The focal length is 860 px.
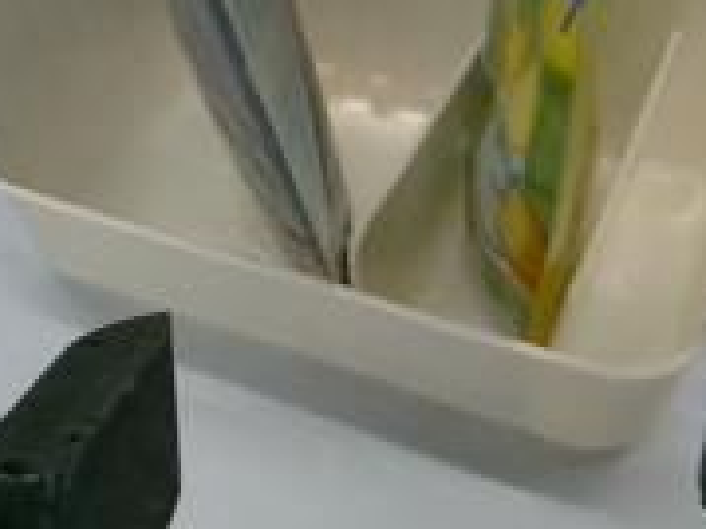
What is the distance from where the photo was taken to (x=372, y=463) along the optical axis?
0.798 ft

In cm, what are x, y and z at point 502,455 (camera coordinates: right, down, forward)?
(4.3, 5.5, 24.2)

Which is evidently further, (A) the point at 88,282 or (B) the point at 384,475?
(A) the point at 88,282

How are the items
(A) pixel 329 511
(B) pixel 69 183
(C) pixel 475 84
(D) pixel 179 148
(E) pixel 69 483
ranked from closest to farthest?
(E) pixel 69 483, (A) pixel 329 511, (C) pixel 475 84, (B) pixel 69 183, (D) pixel 179 148

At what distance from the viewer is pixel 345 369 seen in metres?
0.27

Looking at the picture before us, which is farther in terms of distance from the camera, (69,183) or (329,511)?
(69,183)

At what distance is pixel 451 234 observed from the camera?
294mm

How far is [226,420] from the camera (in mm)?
256

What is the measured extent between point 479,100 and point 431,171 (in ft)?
0.08

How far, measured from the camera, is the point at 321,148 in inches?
8.21

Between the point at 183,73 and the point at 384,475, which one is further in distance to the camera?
the point at 183,73

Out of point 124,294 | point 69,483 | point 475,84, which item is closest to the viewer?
point 69,483

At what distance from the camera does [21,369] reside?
0.28 metres

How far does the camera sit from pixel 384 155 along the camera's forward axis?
0.33 metres

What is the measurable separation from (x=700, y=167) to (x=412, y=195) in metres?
0.12

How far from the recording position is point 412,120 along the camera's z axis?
1.118 feet

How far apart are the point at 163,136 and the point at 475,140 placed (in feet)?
0.47

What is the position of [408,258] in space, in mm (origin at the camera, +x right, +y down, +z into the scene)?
(17, -2, 269)

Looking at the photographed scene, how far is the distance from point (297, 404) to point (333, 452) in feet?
0.07

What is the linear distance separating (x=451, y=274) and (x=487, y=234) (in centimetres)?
4.6

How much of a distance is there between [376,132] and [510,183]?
129 mm

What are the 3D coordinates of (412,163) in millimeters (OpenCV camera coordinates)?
(17, -28, 243)

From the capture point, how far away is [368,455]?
0.24m
